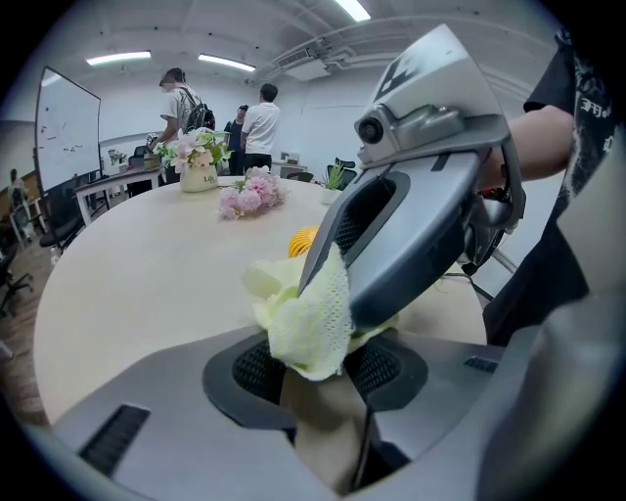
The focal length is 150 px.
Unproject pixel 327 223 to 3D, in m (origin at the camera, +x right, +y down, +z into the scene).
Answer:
(0.011, -0.019, 0.112)

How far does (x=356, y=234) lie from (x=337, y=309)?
0.060 metres

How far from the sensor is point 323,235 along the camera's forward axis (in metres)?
0.108

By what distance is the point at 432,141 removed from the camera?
6.4 centimetres

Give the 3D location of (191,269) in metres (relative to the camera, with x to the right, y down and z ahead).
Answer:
(-0.137, 0.024, 0.140)

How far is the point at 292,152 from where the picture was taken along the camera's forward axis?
3504 mm

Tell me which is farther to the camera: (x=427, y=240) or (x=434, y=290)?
(x=434, y=290)

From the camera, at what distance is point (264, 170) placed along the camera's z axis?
310 mm

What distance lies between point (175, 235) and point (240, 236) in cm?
10.8

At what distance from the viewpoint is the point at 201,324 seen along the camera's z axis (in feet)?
0.318

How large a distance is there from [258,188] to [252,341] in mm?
291

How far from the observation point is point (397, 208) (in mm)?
69

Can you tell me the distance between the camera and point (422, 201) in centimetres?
5.8

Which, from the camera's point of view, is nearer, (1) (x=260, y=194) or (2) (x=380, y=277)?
(2) (x=380, y=277)

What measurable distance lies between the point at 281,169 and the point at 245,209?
410.5 centimetres

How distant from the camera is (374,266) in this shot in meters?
0.062

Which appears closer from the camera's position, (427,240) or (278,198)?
(427,240)

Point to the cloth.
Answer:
(308, 317)
